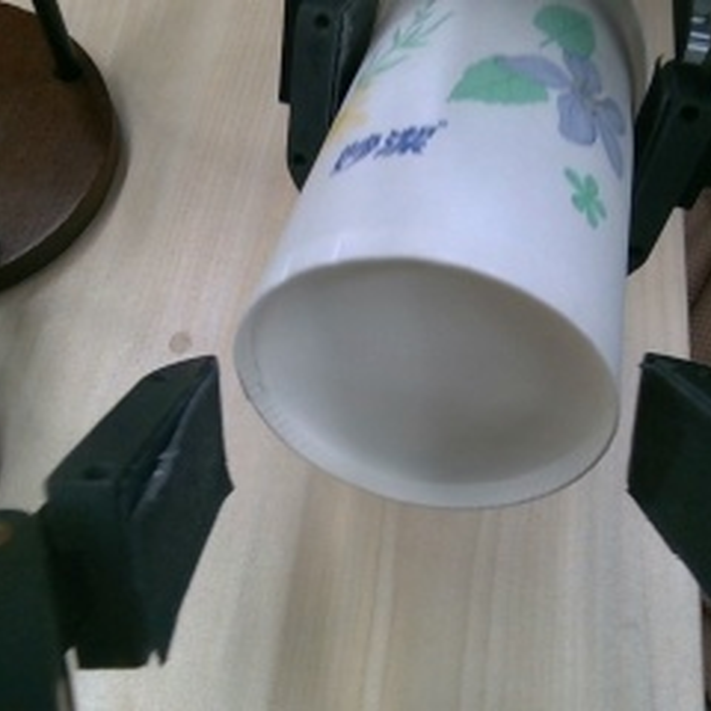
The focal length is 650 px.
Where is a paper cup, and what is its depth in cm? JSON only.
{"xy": [431, 333], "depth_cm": 8.1}
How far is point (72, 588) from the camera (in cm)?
6.6
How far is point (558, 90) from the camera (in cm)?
9.1
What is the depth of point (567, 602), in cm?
16.5
